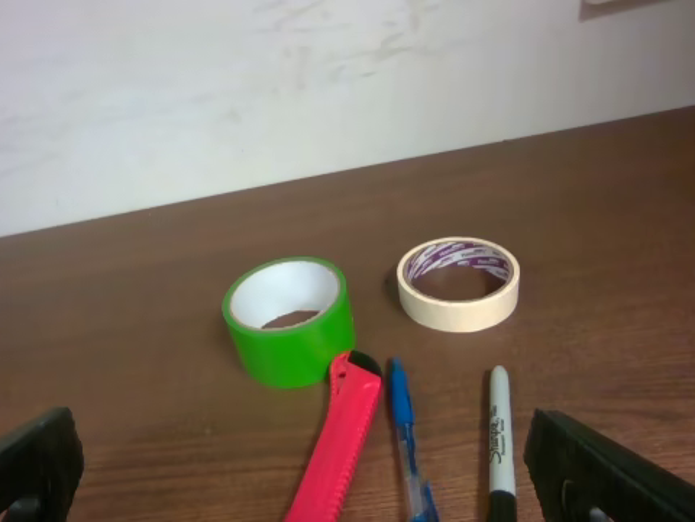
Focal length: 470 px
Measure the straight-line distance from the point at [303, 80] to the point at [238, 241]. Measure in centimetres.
21.1 centimetres
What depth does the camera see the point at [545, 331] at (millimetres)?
341 millimetres
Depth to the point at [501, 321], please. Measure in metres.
0.354 metres
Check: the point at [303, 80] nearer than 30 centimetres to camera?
nope
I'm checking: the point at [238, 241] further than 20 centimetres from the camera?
yep
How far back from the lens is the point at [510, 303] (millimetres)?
352 millimetres
